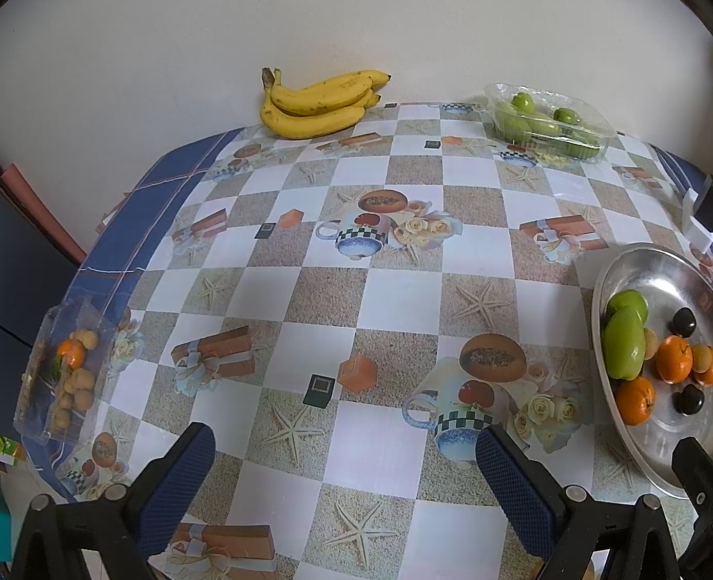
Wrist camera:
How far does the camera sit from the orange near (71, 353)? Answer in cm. 26.2 centimeters.
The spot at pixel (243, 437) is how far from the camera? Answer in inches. 8.5 inches.
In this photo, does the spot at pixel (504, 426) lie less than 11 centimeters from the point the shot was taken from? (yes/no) No.
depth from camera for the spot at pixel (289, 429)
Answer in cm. 21.5 centimeters.
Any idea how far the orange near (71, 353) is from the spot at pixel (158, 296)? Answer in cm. 14.2 centimeters.
